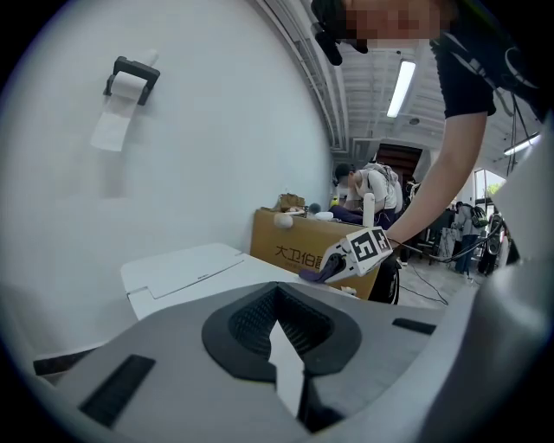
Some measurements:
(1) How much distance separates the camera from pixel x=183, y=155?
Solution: 45.7 centimeters.
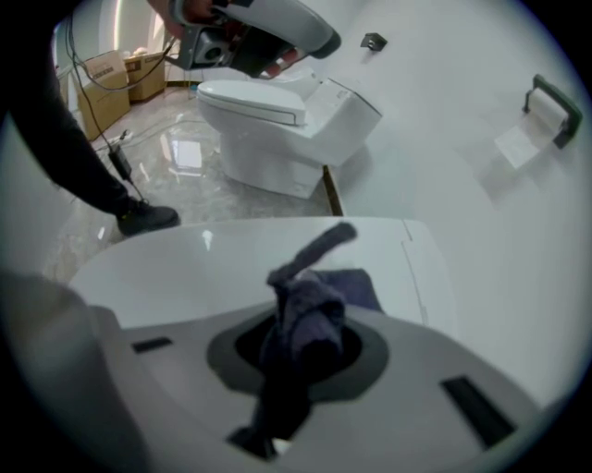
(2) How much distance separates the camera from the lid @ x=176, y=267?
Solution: 8.9 centimeters.
